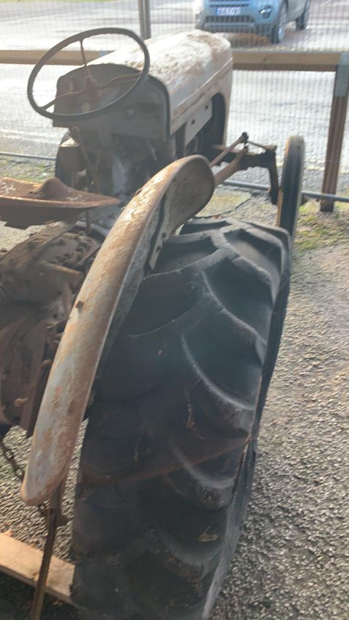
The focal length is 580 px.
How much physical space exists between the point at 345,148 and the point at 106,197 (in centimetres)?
440

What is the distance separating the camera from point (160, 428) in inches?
42.9

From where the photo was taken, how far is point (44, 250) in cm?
142

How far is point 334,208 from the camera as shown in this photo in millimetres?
4027

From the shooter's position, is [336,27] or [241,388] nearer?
[241,388]

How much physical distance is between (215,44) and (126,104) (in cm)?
106

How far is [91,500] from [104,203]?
0.67 meters

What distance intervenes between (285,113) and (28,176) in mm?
2815

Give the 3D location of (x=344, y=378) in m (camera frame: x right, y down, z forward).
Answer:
(0.68, 0.28, 2.31)

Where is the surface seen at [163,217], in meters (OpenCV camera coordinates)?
(-0.02, -0.19, 1.19)

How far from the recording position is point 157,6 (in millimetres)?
4727

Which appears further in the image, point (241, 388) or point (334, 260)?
point (334, 260)

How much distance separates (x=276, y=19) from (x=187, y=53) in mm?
3698

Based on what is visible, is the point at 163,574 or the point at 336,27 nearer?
the point at 163,574

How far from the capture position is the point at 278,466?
6.25 ft

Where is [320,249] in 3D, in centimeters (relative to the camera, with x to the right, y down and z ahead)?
(87, -36, 343)

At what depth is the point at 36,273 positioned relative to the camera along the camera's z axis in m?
1.36

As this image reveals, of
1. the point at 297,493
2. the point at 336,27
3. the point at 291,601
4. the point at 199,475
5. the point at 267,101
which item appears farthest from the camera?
the point at 267,101

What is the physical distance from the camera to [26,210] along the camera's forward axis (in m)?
1.28

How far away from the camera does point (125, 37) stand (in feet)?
22.3

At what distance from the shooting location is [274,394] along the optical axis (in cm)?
226

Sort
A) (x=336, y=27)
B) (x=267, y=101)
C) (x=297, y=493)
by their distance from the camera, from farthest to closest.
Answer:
(x=267, y=101) > (x=336, y=27) > (x=297, y=493)

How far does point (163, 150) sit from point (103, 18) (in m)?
4.84
